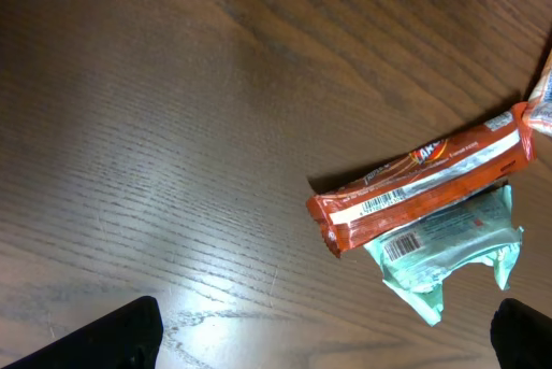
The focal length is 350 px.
The mint-green packet @ (x=466, y=235) is positioned to the gripper's right.
The image puts the mint-green packet @ (x=466, y=235) at a depth of 24 centimetres.
